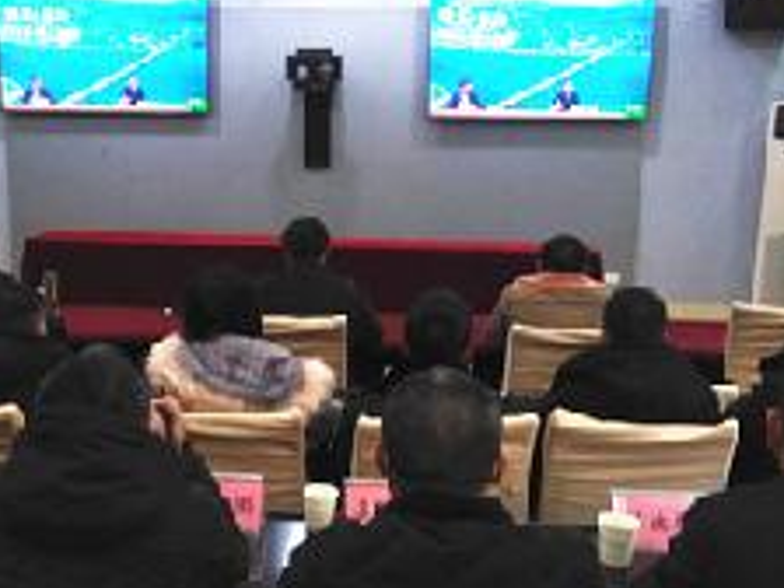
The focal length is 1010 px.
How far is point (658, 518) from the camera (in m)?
1.95
